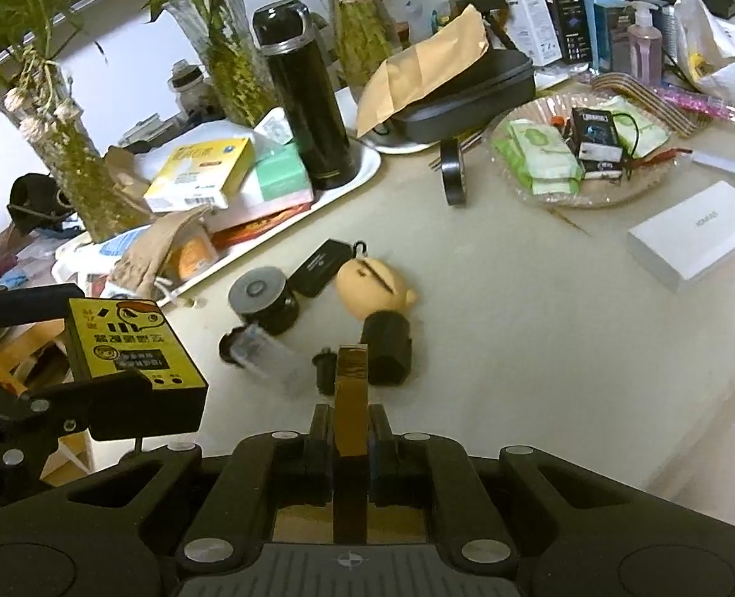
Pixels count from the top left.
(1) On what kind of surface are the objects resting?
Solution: They are resting on a pale, smooth tabletop.
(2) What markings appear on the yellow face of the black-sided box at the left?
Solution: It bears black printed characters and graphics, with a touch of red near the top.
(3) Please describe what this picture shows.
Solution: A black gripper is positioned over a cluttered table that holds small objects, a tall black flask, a tray of packages, a round dish of assorted items and glass vases with plants.
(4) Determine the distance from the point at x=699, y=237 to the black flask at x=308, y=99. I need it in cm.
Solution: 43.5 cm or so.
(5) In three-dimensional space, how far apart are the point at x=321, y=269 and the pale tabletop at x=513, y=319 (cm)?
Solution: It's about 19.3 cm.
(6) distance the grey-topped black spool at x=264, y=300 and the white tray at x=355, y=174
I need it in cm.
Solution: Roughly 24.8 cm.
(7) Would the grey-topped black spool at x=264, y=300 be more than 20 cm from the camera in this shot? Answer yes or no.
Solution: yes
